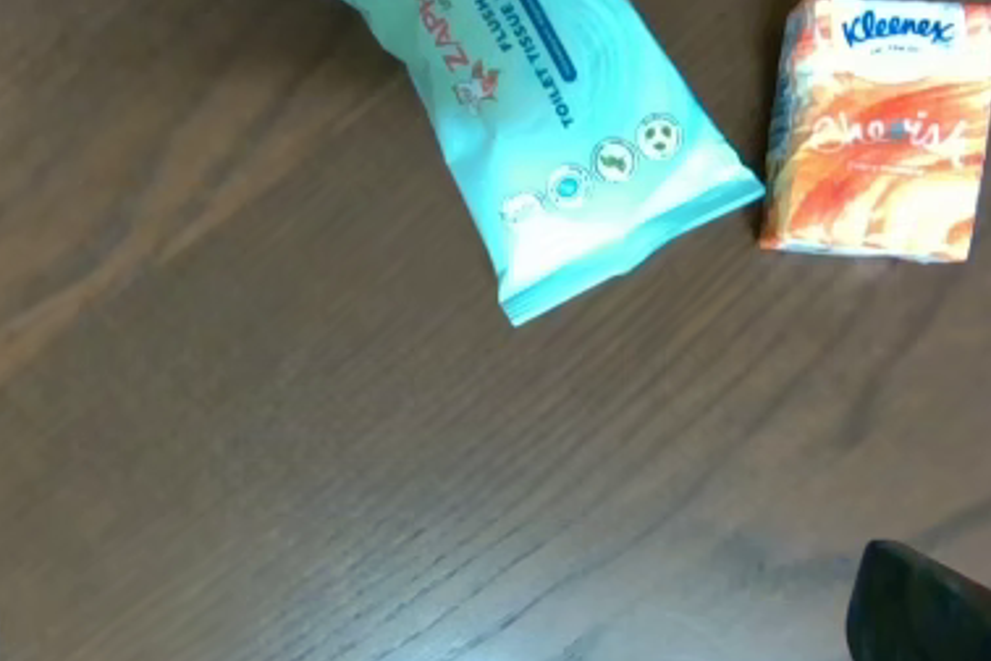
right or left: where does the teal wipes pack located at (533, 80) have to go to get to the Kleenex pack located at (884, 129)?
[A] left
[B] right
[B]
Moving the gripper 30 cm ahead, are its fingertips carried past the teal wipes pack located at (533, 80)?
[A] No
[B] Yes
[B]
